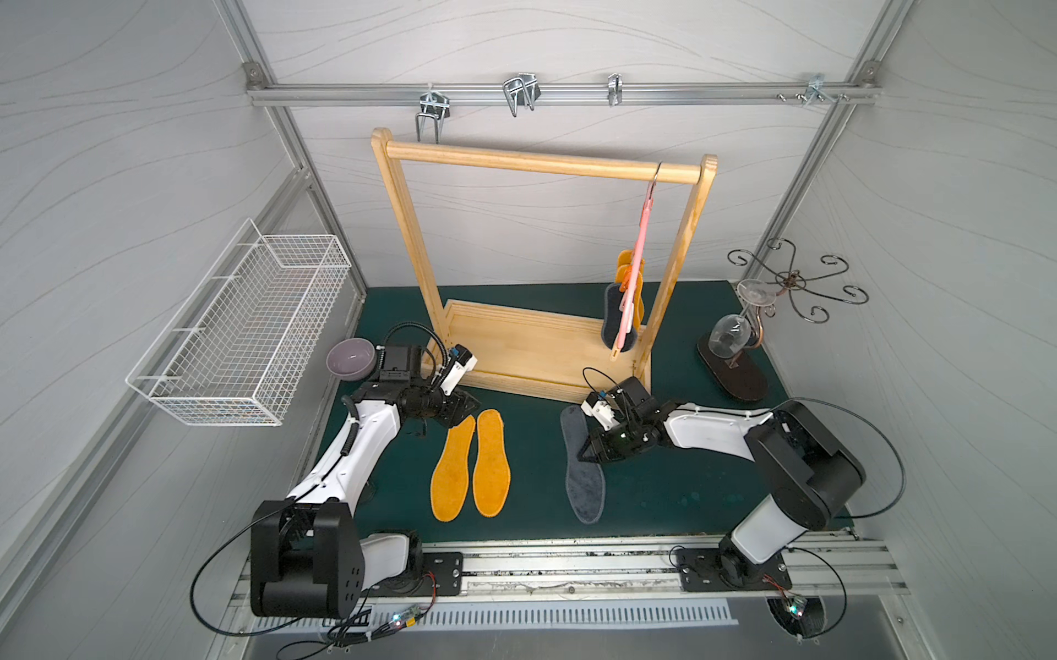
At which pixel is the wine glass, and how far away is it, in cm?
(729, 337), 87.0 cm
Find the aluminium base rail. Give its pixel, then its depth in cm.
(604, 573), 76.6 cm
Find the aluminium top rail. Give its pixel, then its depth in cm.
(264, 89), 78.5 cm
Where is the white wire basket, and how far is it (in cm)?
(268, 327), 72.6 cm
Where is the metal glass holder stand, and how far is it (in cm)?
(744, 375), 102.6 cm
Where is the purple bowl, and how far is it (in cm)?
(349, 359), 102.5 cm
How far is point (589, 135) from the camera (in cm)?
90.8
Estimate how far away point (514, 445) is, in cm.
90.2
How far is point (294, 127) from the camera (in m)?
0.879
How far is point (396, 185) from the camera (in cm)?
71.6
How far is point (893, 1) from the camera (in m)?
0.725
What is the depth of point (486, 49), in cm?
77.8
